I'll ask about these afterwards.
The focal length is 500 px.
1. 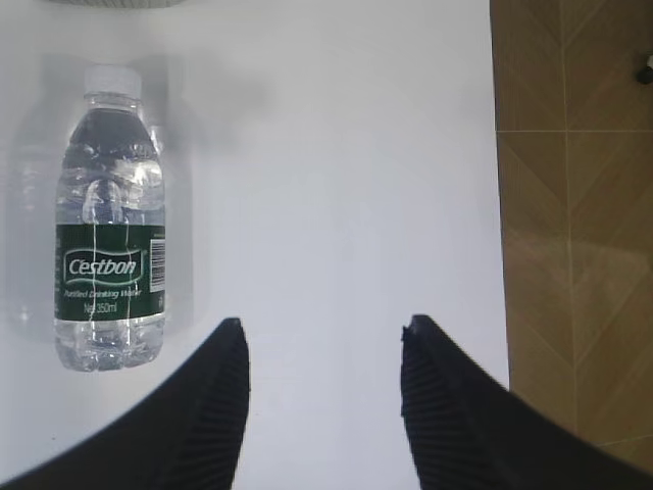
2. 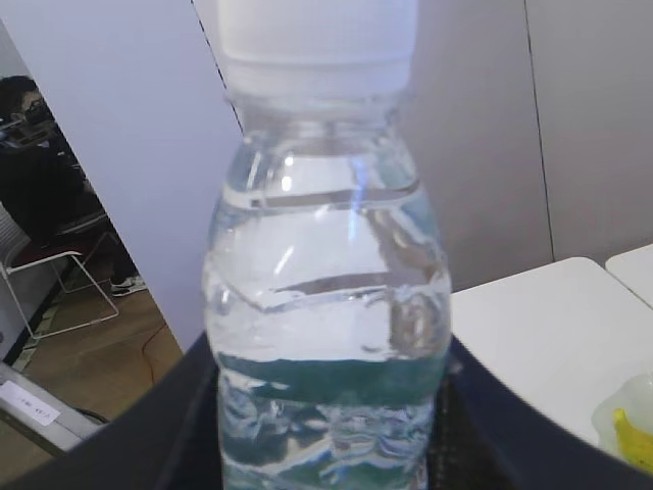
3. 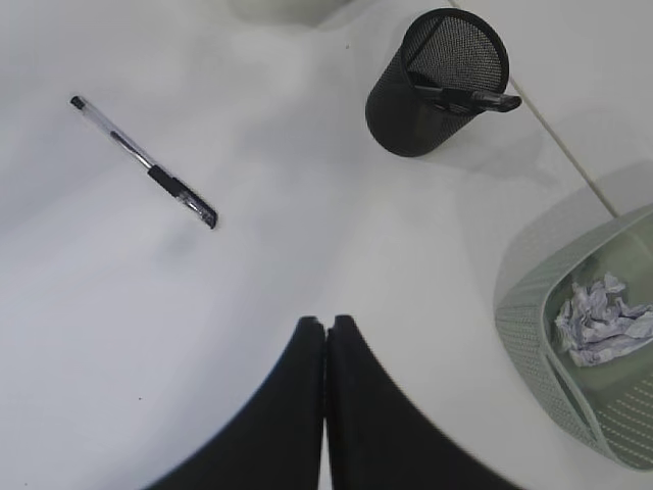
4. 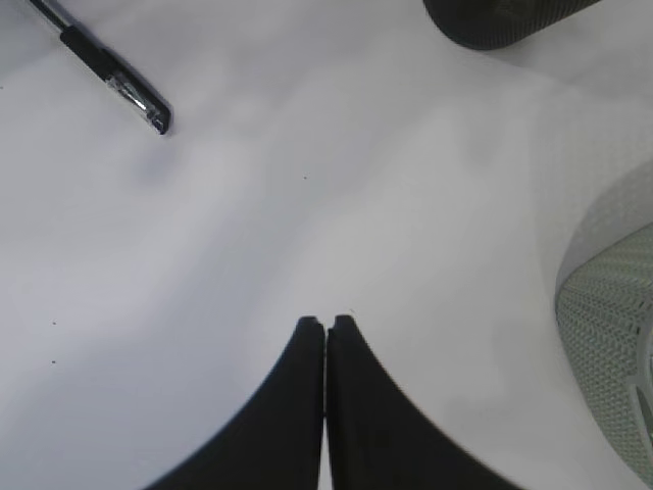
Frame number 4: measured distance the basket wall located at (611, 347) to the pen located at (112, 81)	29 cm
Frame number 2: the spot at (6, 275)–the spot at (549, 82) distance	246 cm
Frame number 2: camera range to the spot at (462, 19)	104 cm
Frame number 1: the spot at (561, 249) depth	126 cm
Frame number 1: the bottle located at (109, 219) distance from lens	28 cm
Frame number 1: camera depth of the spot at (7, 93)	32 cm
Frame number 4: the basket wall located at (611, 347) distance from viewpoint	25 cm
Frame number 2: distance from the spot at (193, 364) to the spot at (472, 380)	5 cm
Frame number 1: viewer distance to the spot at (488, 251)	41 cm
